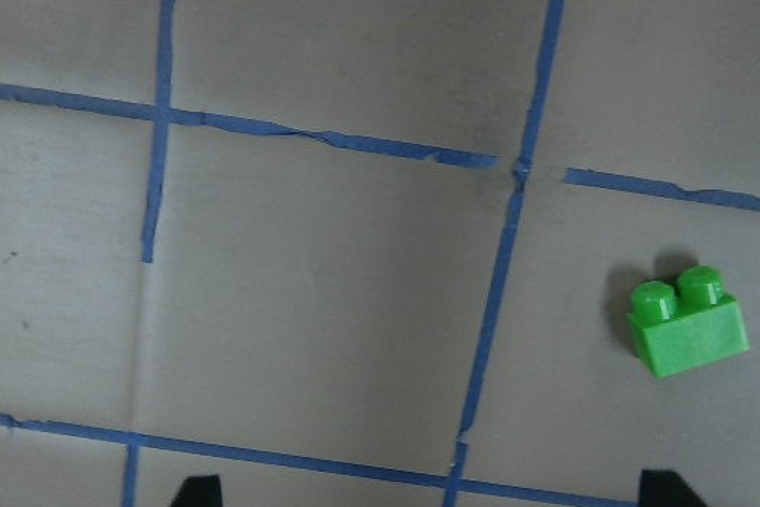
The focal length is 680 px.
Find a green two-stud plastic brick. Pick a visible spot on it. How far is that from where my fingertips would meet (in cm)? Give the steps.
Where the fingertips would meet: pixel (427, 490), depth ≈ 16.0 cm
Green two-stud plastic brick: pixel (688, 329), depth ≈ 43.7 cm
Ahead = object depth − fingertip depth = 43.7 − 16.0 = 27.7 cm
Right of the fingertips ≈ 18.9 cm
Down from the fingertips ≈ -0.3 cm
Distance = √(ahead² + right² + down²) = √(27.7² + 18.9² + (-0.3)²) = 33.5 cm
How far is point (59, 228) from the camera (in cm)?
45.7
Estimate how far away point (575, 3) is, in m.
0.417
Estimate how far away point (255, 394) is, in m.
0.487
